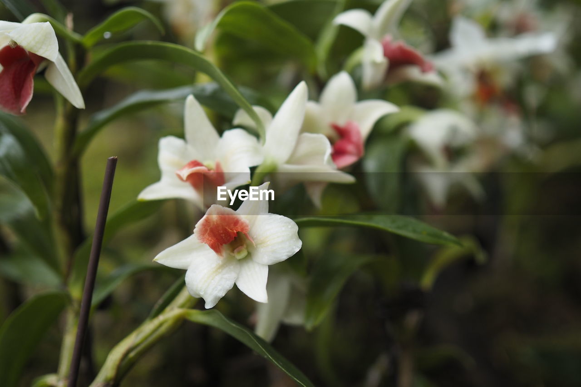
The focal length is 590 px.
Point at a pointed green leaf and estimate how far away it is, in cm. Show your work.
Location: (170, 57)
Opposite edges: (105, 51), (261, 121)
Size in pixels = √((261 − 105)² + (121 − 51)²) = 171 px
Real size ≈ 8.4 cm
Distance = focal length × real size ÷ size in pixels = 590 × 8.4 ÷ 171 = 29.0 cm
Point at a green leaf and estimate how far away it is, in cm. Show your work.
Location: (162, 96)
Opposite edges: (76, 138), (253, 91)
Size in pixels = √((253 − 76)² + (138 − 91)²) = 183 px
Real size ≈ 9.6 cm
Distance = focal length × real size ÷ size in pixels = 590 × 9.6 ÷ 183 = 31.0 cm
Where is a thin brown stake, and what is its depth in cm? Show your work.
Location: (92, 270)
Opposite edges: (71, 385), (113, 157)
Size in pixels = √((113 − 71)² + (385 − 157)²) = 232 px
Real size ≈ 9.7 cm
Distance = focal length × real size ÷ size in pixels = 590 × 9.7 ÷ 232 = 24.7 cm
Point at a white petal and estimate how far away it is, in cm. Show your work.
Location: (286, 126)
Opposite edges: (271, 161), (304, 81)
Size in pixels = √((304 − 271)² + (161 − 81)²) = 87 px
Real size ≈ 3.9 cm
Distance = focal length × real size ÷ size in pixels = 590 × 3.9 ÷ 87 = 26.4 cm
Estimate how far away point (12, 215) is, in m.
0.344
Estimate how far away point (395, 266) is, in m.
0.391
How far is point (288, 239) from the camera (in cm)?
24.2
